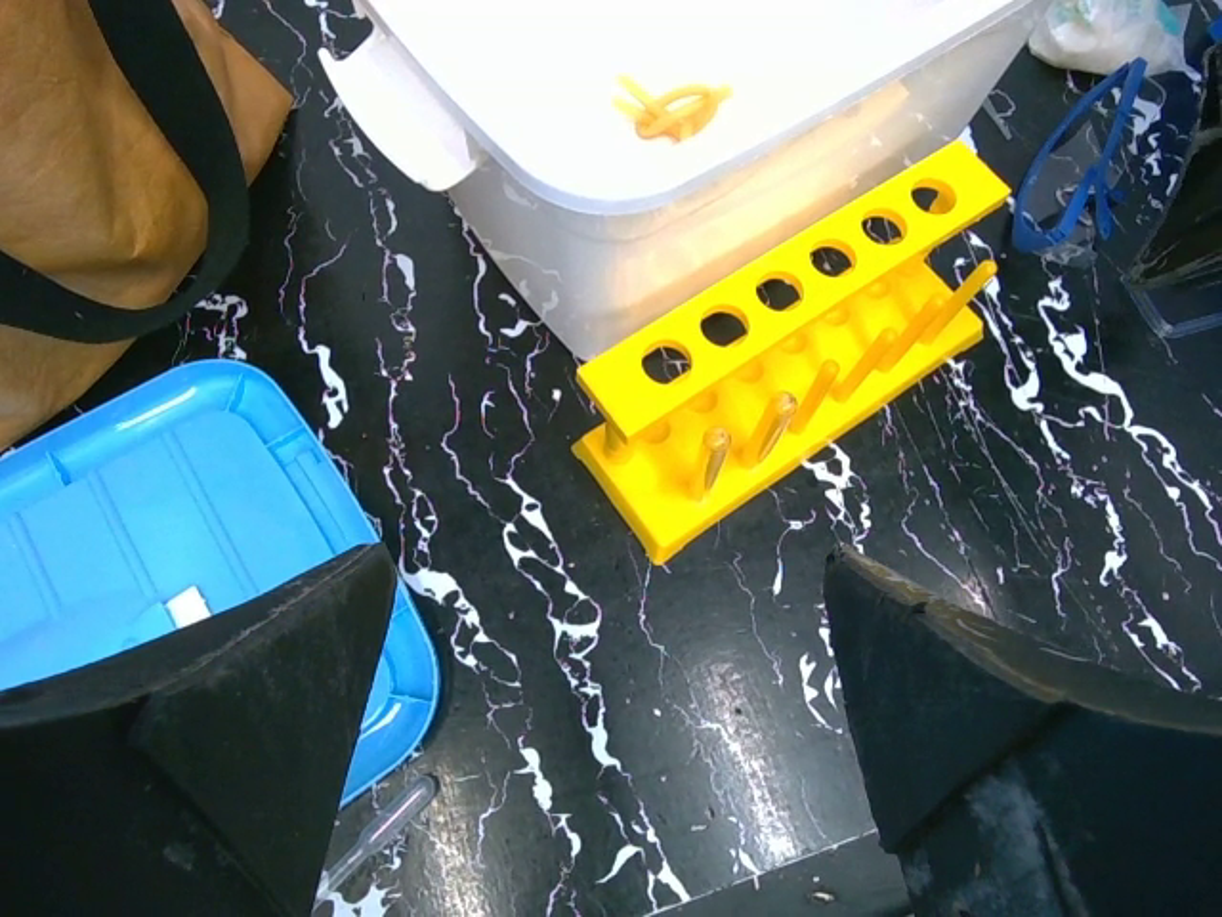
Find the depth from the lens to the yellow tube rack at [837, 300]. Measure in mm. Looks like 334 mm.
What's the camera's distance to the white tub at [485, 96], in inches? Close to 10.1 in.
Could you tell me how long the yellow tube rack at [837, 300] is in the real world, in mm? Maybe 244 mm.
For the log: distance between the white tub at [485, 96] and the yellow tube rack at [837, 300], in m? That's roughly 0.173 m.
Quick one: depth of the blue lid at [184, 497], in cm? Roughly 38.0 cm.
